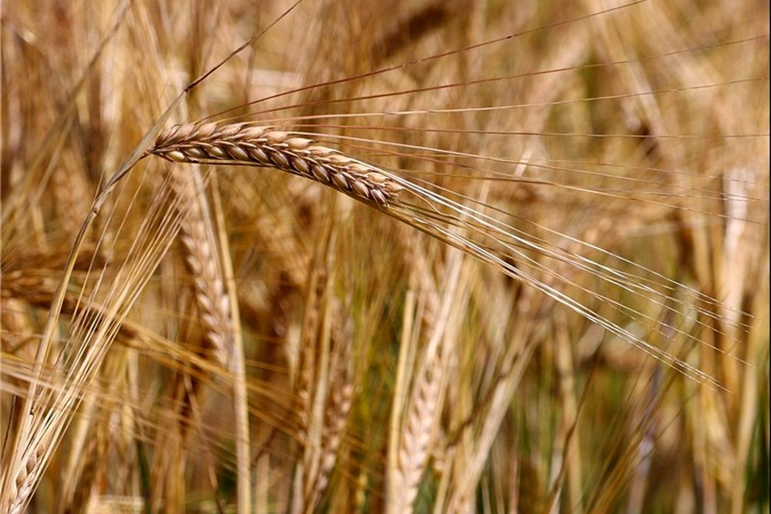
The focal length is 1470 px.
- Give the depth of the tan colored husk at pixel (x=276, y=157) relative to the camera. Answer in a sentence.
- The camera is 19.2 inches from the tan colored husk at pixel (x=276, y=157).
- Please compute the straight-line distance between the tan colored husk at pixel (x=276, y=157) and the point at (x=27, y=435). Tell me briefly.
- Roughly 5.0 inches.
- Which one is farther, camera-wise: the point at (x=27, y=435) or the point at (x=217, y=287)? Answer in a sentence.
- The point at (x=217, y=287) is farther.
- Looking at this photo, what's the depth of the point at (x=324, y=168)? Answer in a sentence.
- It's roughly 19.0 inches from the lens.
